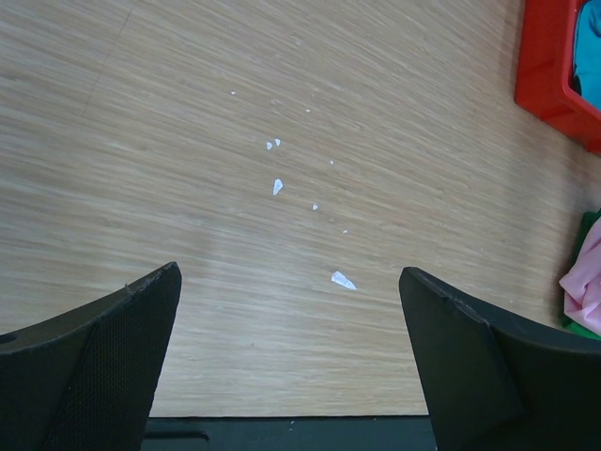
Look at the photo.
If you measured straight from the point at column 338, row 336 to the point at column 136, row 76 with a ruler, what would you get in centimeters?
They're about 31.7 cm apart.
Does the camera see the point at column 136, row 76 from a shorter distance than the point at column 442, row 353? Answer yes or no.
No.
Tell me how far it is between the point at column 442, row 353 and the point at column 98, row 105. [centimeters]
Somewhere around 31.1 cm.
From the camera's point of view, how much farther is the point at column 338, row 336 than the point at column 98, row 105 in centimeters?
Estimated 10.2 cm.
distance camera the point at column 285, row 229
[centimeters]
Approximately 37.2 cm.
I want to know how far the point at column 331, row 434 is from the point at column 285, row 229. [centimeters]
About 22.3 cm, straight-line.
